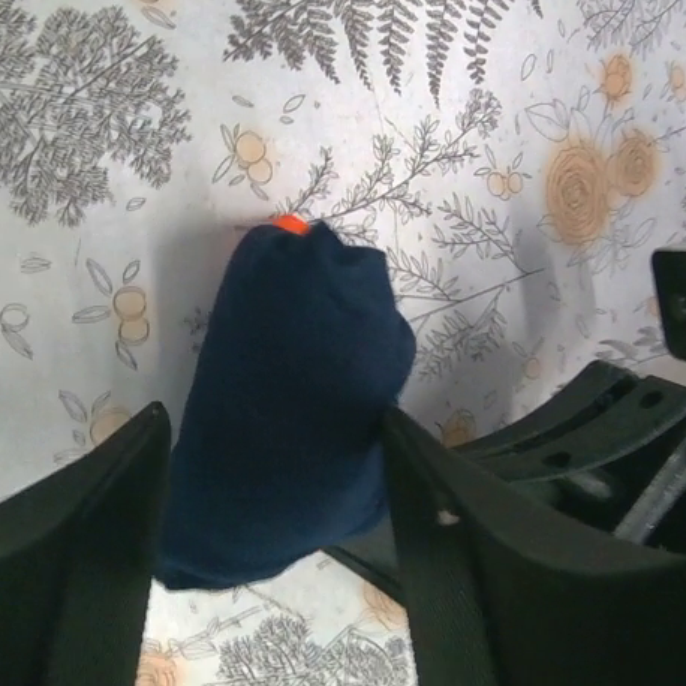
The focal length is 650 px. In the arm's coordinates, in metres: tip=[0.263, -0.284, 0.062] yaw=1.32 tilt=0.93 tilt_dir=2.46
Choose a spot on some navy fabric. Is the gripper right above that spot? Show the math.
Navy fabric: pixel (304, 366)
Where the gripper would land: (278, 417)
Error right in the picture ≈ 0.004 m
Error up in the picture ≈ 0.011 m
Picture right, in the arm's axes = (cos(yaw), sin(yaw)) = (cos(1.32), sin(1.32)) = (0.248, 0.969)
Picture up, in the arm's axes = (-sin(yaw), cos(yaw)) = (-0.969, 0.248)
Move = error right · picture right + error up · picture up = 0.004 · (0.248, 0.969) + 0.011 · (-0.969, 0.248) = (-0.010, 0.007) m
New position = tip + move = (0.263, -0.284) + (-0.010, 0.007) = (0.253, -0.277) m
Length of the move = √((-0.010)² + 0.007²) = 0.012 m
Lined up (within 0.02 m)? 0.012 < 0.02, so yes
